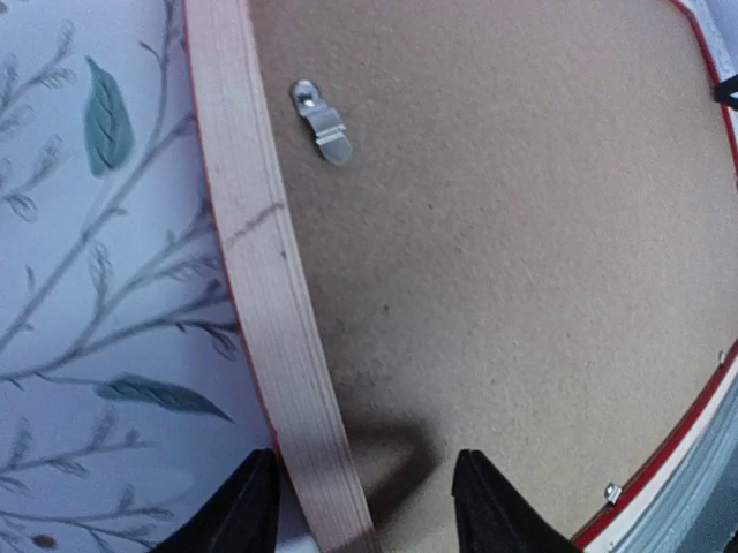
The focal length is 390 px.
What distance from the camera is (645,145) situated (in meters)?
0.15

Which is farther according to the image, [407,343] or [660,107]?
[660,107]

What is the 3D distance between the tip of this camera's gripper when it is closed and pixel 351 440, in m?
0.009

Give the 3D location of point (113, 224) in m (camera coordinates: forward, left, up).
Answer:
(0.082, 0.061, 0.011)

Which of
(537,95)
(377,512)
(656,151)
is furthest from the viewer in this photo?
(656,151)

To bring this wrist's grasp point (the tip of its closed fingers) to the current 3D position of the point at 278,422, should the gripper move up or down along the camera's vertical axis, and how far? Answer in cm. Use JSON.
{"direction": "up", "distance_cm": 2.1}

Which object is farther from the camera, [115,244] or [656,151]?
[656,151]

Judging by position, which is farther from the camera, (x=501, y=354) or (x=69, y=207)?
(x=501, y=354)

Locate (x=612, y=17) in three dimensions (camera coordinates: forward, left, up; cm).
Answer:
(15.4, -13.5, 13.8)

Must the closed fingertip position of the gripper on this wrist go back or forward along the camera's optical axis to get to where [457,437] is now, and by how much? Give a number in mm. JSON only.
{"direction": "forward", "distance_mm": 19}

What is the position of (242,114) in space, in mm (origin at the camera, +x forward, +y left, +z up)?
(75, 25, 32)

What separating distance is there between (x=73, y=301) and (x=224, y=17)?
76mm

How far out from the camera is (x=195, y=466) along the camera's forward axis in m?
0.09

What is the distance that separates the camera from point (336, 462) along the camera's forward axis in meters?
0.08

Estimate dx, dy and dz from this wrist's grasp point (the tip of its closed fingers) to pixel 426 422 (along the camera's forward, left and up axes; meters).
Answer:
(0.015, -0.017, 0.008)

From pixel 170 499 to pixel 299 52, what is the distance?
12.8 cm

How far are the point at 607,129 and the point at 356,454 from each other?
0.16 meters

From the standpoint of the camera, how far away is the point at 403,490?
0.345ft

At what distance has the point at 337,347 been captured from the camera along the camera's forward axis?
0.10m

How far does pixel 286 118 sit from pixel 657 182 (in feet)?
0.59

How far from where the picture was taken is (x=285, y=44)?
0.10 metres

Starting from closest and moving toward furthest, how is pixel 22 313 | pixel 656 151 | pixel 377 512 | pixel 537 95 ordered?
pixel 22 313 → pixel 377 512 → pixel 537 95 → pixel 656 151

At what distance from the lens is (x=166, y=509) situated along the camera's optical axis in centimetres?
8.4

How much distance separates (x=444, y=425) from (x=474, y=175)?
77 millimetres

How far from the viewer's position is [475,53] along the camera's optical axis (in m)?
0.12

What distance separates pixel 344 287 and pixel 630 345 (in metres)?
0.14

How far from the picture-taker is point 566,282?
0.426 feet
